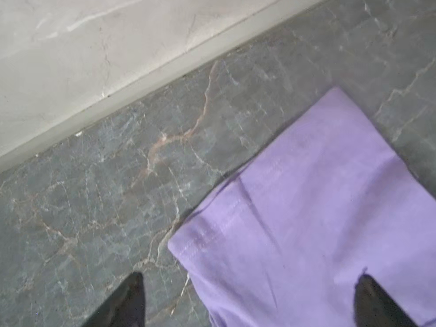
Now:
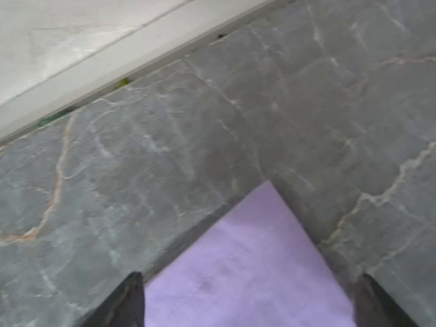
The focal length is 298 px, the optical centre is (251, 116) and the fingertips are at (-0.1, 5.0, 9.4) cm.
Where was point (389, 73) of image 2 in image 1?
[409, 24]
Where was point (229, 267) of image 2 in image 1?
[314, 134]
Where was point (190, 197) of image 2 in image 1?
[289, 102]
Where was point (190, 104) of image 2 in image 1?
[289, 51]
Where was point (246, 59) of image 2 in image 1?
[323, 24]
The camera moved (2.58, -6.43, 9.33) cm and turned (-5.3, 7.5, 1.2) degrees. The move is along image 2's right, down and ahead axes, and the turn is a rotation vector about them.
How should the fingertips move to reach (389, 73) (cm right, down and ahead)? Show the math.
In image 1: (409, 24)
Lens distortion: small, but non-square pixels can throw off triangulation
Estimated depth ~ 11.4 cm
Right of the camera = (x - centre x) * depth / focal length = (389 - 251) * 11.4 / 298 = 5.3 cm
Down from the camera = (y - centre y) * depth / focal length = (73 - 116) * 11.4 / 298 = -1.6 cm
Offset = (right, down, depth) - fingertips = (5.3, -1.6, 11.4) - (-0.1, 5.0, 9.4) = (5.4, -6.6, 2.0) cm
If I closed now, would that point be between the fingertips? no
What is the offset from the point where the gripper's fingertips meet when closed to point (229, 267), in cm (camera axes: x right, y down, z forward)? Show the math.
In image 1: (314, 134)
Lens distortion: small
With the camera's turn undone = (314, 134) rotated by (5.3, -7.5, -1.2) degrees = (274, 105)
Disparity in y = 105 - 267 = -162 px
Pixels from centre = 105 - 116 = -11 px
Depth = (focal length * move down - pixels from centre * move ahead) / disparity = (298 * (-6.43) - (-11) * 9.33) / (-162) = (-1916.14 - (-102.63)) / (-162) = -1813.51 / (-162) = 11.2 cm
Right of the camera ~ -0.8 cm
Down from the camera ~ 5.3 cm
Offset = (right, down, depth) - fingertips = (-0.8, 5.3, 11.2) - (-0.1, 5.0, 9.4) = (-0.7, 0.3, 1.8) cm
If I closed now, would that point be between the fingertips? maybe
